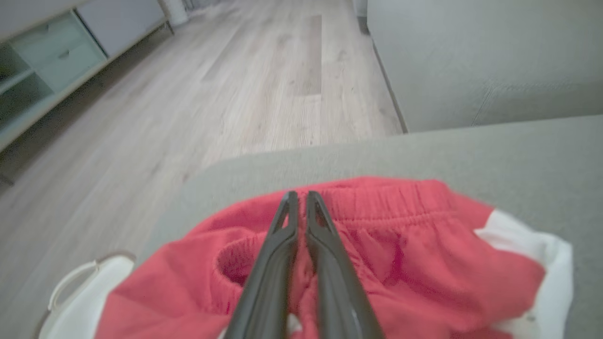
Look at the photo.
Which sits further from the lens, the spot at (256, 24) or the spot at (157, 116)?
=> spot at (256, 24)
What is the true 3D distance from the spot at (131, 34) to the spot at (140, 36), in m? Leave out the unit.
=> 0.08
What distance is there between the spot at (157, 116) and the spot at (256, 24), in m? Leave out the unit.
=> 1.31
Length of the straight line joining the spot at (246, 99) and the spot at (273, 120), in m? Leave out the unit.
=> 0.27
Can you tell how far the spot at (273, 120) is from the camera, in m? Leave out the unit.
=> 1.02
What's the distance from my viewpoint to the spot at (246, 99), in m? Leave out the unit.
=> 1.17
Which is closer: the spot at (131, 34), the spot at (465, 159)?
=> spot at (465, 159)
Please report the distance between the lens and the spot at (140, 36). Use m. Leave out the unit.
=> 1.76
